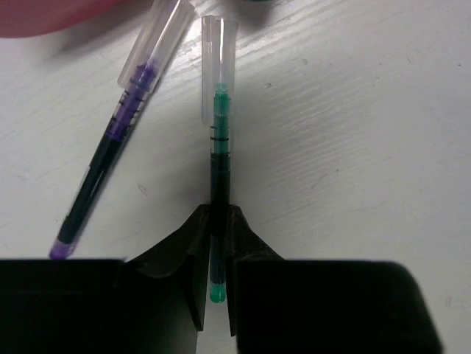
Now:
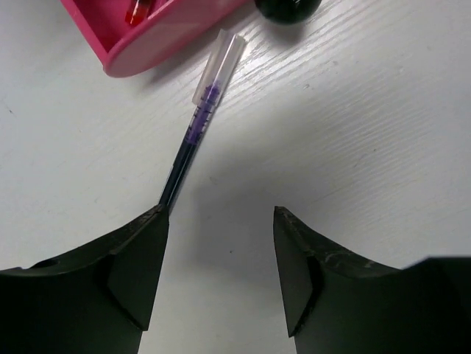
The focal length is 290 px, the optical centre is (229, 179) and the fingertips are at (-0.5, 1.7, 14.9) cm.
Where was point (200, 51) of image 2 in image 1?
[134, 18]
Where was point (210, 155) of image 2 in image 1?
[141, 155]
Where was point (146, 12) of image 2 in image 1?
out of view
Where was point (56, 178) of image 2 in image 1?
out of view
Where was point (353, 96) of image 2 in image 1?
[320, 105]
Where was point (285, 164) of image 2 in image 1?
[234, 177]
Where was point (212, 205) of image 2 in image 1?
[140, 218]
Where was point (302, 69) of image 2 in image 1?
[265, 63]
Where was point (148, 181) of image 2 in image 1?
[55, 183]
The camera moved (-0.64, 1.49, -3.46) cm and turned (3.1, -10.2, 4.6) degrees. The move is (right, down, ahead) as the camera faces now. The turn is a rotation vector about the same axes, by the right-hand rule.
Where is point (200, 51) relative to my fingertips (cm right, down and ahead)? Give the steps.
Same point in image 1: (134, 18)
Lens distortion: small
With the camera's turn undone = (134, 18) rotated by (-3.1, 10.2, -4.6) degrees = (179, 50)
Parallax in x = 179 − 200 = -21 px
Pixels from centre = 179 − 229 = -50 px
Depth = (focal length × move right − pixels from centre × move ahead) ÷ parallax = (290 × (-0.64) − (-50) × (-3.46)) ÷ (-21) = (-185.6 − 173) ÷ (-21) = -358.6 ÷ (-21) = 17.1 cm
Right of the camera = (x − centre x) × depth ÷ focal length = (200 − 229) × 17.1 ÷ 290 = -1.7 cm
Down from the camera = (y − centre y) × depth ÷ focal length = (51 − 179) × 17.1 ÷ 290 = -7.5 cm
From the fingertips = (right, down, depth) − fingertips = (-1.7, -7.5, 17.1) − (-0.5, 1.7, 14.9) = (-1.2, -9.2, 2.2) cm
Would closing now pinch that exact spot? no
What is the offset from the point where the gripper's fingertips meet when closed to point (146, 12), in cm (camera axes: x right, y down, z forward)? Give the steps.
Same point in image 1: out of view, so can't triangulate
Depth by eye ≈ 15.6 cm
Right of the camera ≈ -4.6 cm
Down from the camera ≈ -9.1 cm
From the fingertips = (right, down, depth) − fingertips = (-4.6, -9.1, 15.6) − (-0.5, 1.7, 14.9) = (-4.1, -10.8, 0.7) cm
Would closing now pinch that exact spot? no
